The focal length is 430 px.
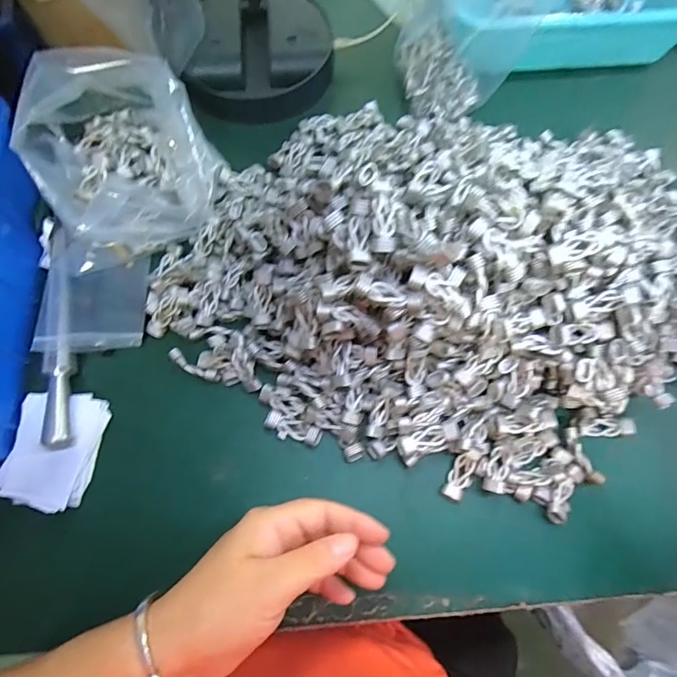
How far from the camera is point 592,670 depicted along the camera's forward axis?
394mm

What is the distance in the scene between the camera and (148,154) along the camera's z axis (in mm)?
372

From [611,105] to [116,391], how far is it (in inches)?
22.72

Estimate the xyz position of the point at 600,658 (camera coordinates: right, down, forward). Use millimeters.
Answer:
(248, 303, 392)

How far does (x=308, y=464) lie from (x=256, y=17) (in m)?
0.475

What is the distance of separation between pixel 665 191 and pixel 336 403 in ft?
1.193

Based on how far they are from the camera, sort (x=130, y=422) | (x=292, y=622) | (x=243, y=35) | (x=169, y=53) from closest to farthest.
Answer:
1. (x=292, y=622)
2. (x=130, y=422)
3. (x=169, y=53)
4. (x=243, y=35)

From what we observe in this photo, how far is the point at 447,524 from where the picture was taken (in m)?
0.319

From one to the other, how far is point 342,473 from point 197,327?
0.168 metres

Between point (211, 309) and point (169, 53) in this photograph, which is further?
point (169, 53)

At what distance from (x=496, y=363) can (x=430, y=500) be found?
0.116 meters

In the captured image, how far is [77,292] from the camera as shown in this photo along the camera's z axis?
1.244 ft

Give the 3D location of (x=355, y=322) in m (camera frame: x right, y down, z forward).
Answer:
(0.011, -0.010, 0.289)

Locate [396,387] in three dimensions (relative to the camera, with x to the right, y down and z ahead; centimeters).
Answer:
(4.4, 3.8, 32.3)

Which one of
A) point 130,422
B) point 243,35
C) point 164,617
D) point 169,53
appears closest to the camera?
point 164,617

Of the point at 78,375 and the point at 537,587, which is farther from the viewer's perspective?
the point at 78,375

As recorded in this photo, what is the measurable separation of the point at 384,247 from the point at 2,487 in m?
0.340

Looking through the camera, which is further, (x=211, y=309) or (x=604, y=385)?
(x=211, y=309)

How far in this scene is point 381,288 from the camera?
0.273 meters

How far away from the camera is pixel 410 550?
31.4cm

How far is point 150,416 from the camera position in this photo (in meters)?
0.358

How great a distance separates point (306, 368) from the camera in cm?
34.3

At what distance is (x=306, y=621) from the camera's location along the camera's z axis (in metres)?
0.298
